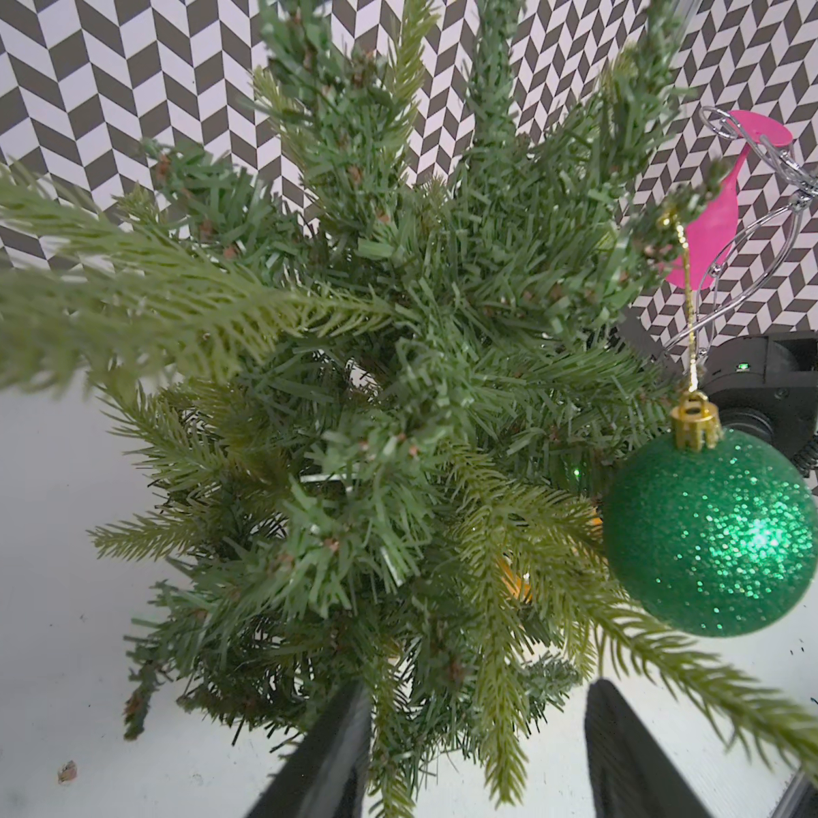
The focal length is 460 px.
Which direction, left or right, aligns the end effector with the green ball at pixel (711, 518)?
I'm going with right.
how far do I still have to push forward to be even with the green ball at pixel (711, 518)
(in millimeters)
Looks like 37 mm.
